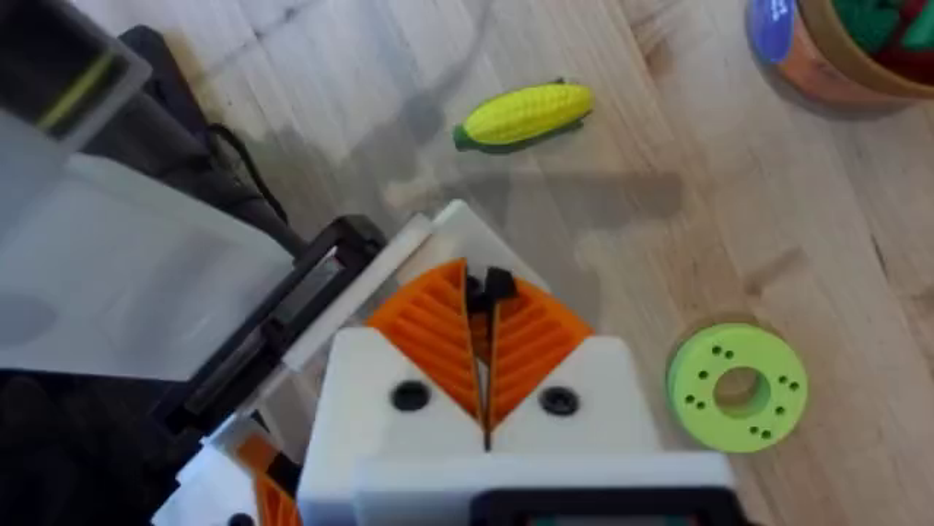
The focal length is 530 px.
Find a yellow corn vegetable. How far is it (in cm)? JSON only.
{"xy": [527, 113], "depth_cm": 33.2}
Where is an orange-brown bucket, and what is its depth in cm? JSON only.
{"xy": [855, 53], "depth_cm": 25.5}
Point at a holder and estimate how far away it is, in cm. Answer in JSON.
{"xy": [444, 231], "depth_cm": 19.7}
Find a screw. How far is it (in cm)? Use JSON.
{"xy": [498, 285], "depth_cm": 18.0}
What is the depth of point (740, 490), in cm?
38.9
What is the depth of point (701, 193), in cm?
36.2
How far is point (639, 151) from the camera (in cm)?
36.1
